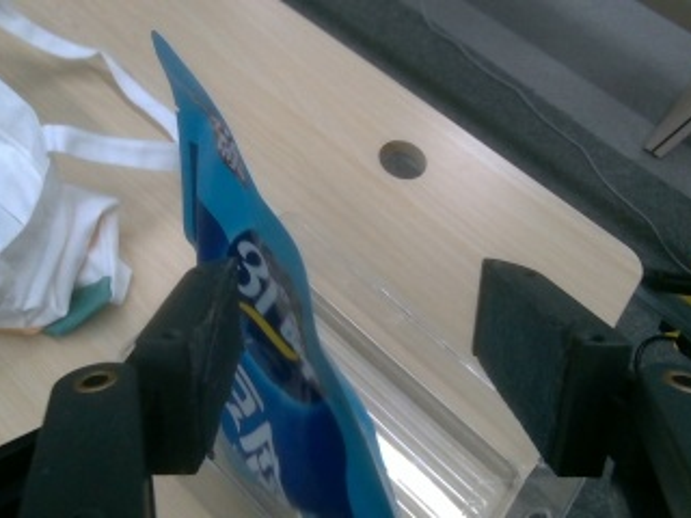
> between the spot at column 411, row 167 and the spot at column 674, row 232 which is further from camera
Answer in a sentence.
Between the spot at column 411, row 167 and the spot at column 674, row 232, the one lying at greater depth is the spot at column 674, row 232.
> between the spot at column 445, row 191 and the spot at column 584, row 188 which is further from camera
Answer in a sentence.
Between the spot at column 445, row 191 and the spot at column 584, row 188, the one lying at greater depth is the spot at column 584, row 188.
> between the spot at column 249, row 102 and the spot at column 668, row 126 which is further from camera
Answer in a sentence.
Between the spot at column 249, row 102 and the spot at column 668, row 126, the one lying at greater depth is the spot at column 668, row 126.
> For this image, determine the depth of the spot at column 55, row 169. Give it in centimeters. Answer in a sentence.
The spot at column 55, row 169 has a depth from the camera of 32.4 centimetres.
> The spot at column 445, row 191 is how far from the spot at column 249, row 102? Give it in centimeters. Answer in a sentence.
The distance of the spot at column 249, row 102 from the spot at column 445, row 191 is about 21.8 centimetres.
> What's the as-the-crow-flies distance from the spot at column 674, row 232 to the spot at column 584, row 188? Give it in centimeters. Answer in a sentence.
Taking depth into account, the spot at column 674, row 232 and the spot at column 584, row 188 are 25.8 centimetres apart.
